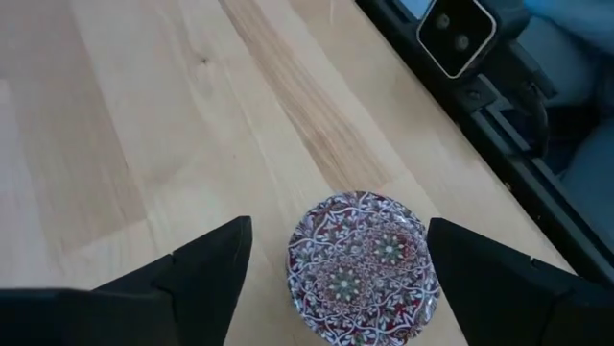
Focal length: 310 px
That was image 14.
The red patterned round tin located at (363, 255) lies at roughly 4.8 inches from the camera.
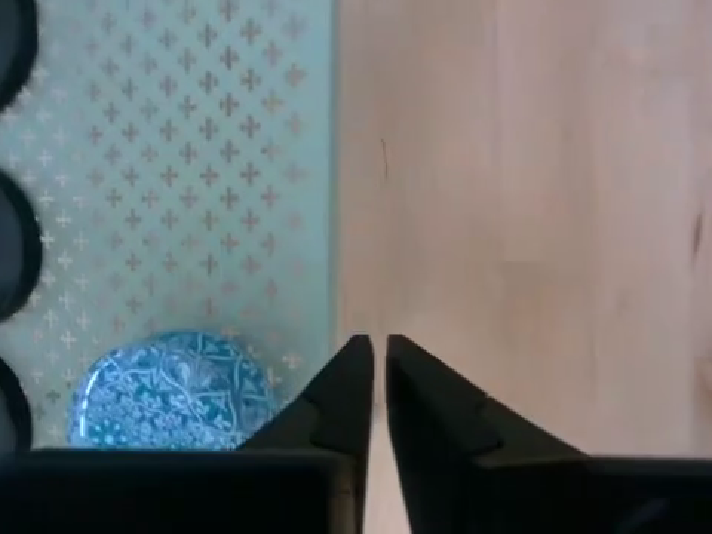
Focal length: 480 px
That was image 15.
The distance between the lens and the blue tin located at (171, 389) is 5.5 inches.
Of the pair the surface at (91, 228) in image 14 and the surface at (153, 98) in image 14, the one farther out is the surface at (153, 98) in image 14.
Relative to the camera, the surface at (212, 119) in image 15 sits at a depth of 6.6 inches.
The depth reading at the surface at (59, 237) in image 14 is 6.1 inches.
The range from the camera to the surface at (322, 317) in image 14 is 4.5 inches.
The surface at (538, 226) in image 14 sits 7.1 inches from the camera.
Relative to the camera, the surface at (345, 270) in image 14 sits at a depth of 4.7 inches.
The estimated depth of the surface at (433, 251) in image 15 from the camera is 11.4 inches.
